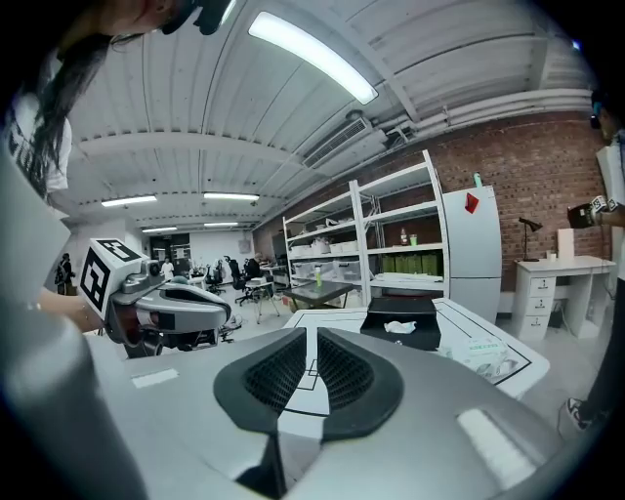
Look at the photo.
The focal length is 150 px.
nearer to lens (point x=264, y=160 / the box near x=402, y=317) ... the box near x=402, y=317
camera-to-point x=187, y=175 distance ... 7.4 feet
the box near x=402, y=317 to point x=288, y=165 dist ... 10.7 feet
point x=231, y=194 z-depth ... 9.7 feet
how much farther point x=316, y=236 is than point x=397, y=290 ... 3.4 feet
farthest of point x=258, y=142 and point x=288, y=165 ... point x=288, y=165
point x=264, y=160 distance from point x=397, y=290 ... 11.0 feet
